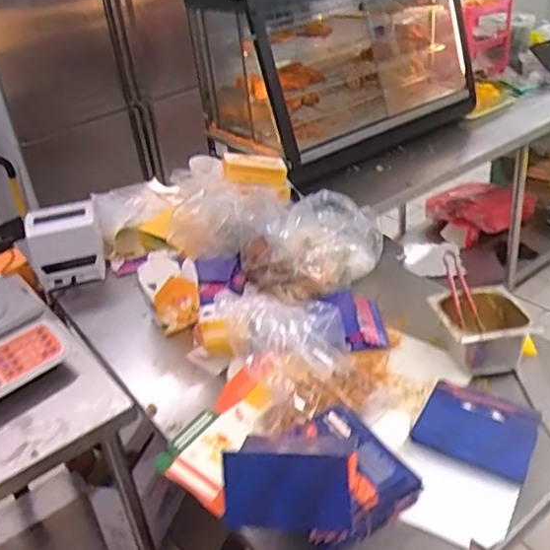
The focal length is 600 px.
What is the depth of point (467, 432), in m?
0.986
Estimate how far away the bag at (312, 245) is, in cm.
142.4
